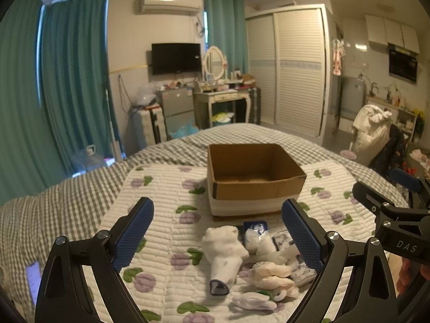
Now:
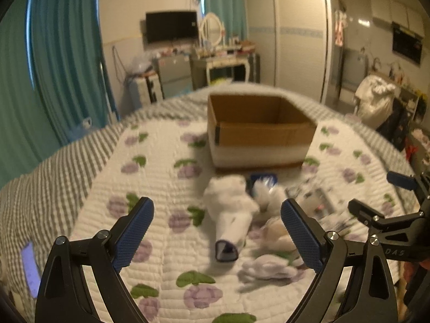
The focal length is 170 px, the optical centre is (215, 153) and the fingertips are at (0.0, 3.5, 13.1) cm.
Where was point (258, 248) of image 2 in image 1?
[246, 285]
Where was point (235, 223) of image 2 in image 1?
[226, 266]
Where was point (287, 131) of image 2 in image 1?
[277, 184]
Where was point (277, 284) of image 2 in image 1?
[259, 314]
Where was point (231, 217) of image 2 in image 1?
[223, 262]
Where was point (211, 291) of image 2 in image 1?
[205, 317]
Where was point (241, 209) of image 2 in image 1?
[233, 255]
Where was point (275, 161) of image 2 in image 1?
[266, 210]
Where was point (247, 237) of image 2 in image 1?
[237, 276]
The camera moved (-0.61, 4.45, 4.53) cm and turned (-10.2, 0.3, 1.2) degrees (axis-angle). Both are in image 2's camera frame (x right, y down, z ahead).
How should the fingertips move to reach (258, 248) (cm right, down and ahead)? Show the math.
Match in image 1: (246, 285)
Lens distortion: too large to triangulate
Estimated depth ≈ 22.0 cm
Right of the camera ≈ 6.4 cm
Down from the camera ≈ 14.4 cm
Offset = (right, down, depth) − fingertips = (6.4, 14.4, 22.0) − (0.0, 3.5, 13.1) = (6.4, 10.9, 8.9) cm
Between the fingers? no
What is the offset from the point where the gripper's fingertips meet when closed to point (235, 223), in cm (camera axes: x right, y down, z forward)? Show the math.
Match in image 1: (226, 266)
Lens distortion: too large to triangulate
Estimated depth ≈ 21.0 cm
Right of the camera ≈ 2.6 cm
Down from the camera ≈ 9.3 cm
Offset = (right, down, depth) − fingertips = (2.6, 9.3, 21.0) − (0.0, 3.5, 13.1) = (2.6, 5.8, 7.9) cm
Between the fingers? no
